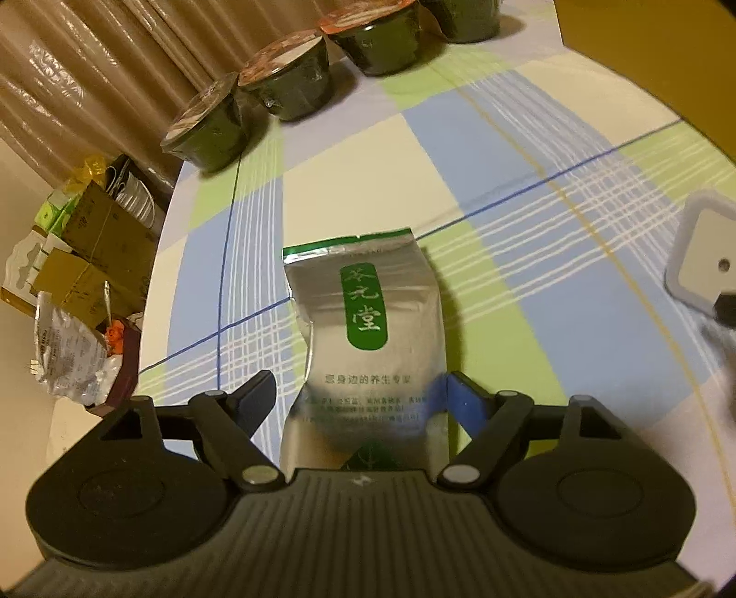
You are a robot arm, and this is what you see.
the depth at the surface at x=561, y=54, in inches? 11.1 in
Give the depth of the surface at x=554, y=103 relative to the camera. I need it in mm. 248 mm
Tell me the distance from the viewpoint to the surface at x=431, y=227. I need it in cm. 23.7 cm
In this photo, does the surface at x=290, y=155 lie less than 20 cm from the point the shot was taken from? no
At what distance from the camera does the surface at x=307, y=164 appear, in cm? 35.0 cm
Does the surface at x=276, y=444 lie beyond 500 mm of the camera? no
